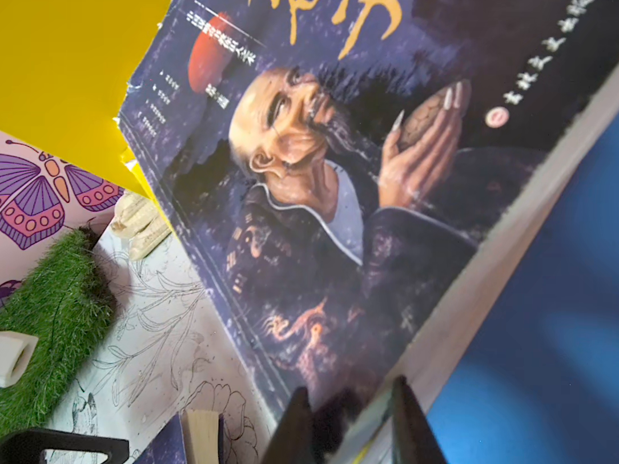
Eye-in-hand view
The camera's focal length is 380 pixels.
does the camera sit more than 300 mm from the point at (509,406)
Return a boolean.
false

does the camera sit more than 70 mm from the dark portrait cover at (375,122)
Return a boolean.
true

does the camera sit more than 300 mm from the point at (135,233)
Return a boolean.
true

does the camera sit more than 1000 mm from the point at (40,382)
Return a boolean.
false

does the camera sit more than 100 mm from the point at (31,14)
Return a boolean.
true

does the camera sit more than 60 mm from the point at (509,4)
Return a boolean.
true

